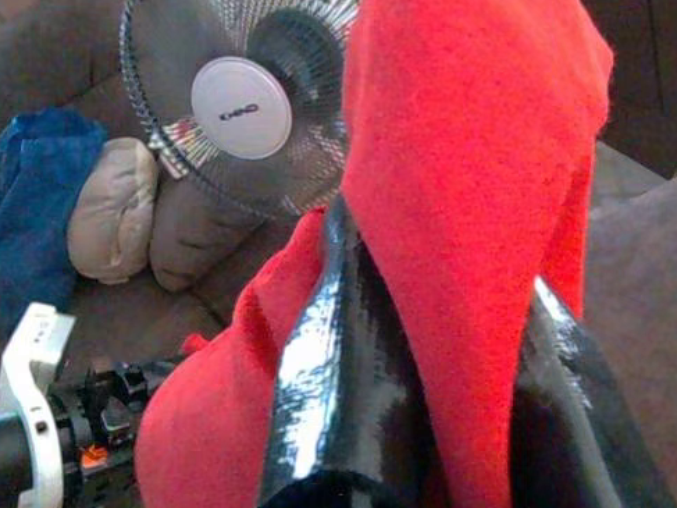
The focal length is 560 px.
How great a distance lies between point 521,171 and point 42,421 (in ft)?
0.95

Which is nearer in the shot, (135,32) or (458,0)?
(458,0)

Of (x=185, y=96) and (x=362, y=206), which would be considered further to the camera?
(x=185, y=96)

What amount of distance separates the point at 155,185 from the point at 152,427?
0.88 meters

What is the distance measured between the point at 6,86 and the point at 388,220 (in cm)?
113.5

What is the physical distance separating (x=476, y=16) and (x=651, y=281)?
0.32 metres

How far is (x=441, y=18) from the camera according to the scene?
0.211 feet

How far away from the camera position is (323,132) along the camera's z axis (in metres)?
0.52

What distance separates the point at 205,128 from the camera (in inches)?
21.75

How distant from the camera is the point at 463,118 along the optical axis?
0.196 feet

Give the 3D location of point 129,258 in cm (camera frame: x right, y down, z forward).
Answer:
(-34.7, 0.5, 95.8)

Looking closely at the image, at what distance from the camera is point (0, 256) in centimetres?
92.6

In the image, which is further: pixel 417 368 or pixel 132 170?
pixel 132 170

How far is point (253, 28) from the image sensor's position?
54.5cm

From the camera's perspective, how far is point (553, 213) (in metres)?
0.06

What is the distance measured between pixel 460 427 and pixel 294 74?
0.52 m

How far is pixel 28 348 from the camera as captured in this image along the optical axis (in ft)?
1.02

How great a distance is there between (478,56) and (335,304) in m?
0.03

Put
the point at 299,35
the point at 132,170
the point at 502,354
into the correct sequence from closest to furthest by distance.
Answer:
the point at 502,354, the point at 299,35, the point at 132,170

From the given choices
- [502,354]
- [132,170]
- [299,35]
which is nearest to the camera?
[502,354]

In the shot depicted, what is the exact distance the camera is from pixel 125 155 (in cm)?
93.9

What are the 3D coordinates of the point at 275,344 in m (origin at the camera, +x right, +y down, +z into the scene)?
(-0.011, 0.016, 0.100)

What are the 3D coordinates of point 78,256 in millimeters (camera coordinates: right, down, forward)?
(-426, 3, 946)
